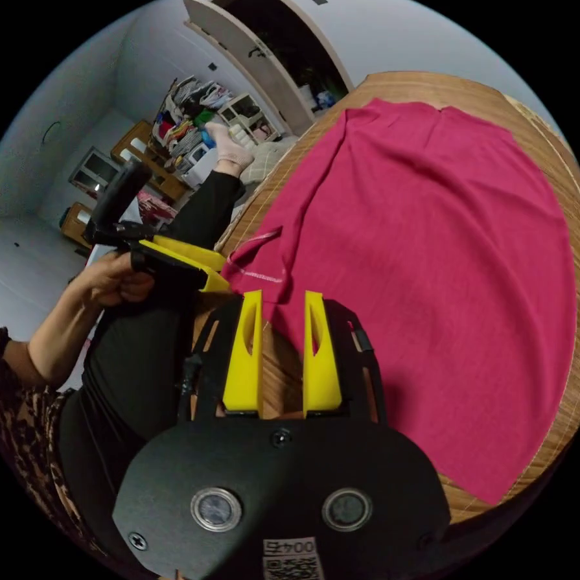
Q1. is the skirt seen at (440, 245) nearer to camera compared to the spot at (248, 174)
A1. yep

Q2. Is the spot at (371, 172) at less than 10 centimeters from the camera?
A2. nope

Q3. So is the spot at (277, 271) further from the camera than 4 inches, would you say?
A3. yep

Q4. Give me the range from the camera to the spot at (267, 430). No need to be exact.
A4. 4 centimeters

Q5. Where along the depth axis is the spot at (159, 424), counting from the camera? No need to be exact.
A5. 18 centimeters

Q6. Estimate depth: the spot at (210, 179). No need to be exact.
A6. 50 centimeters

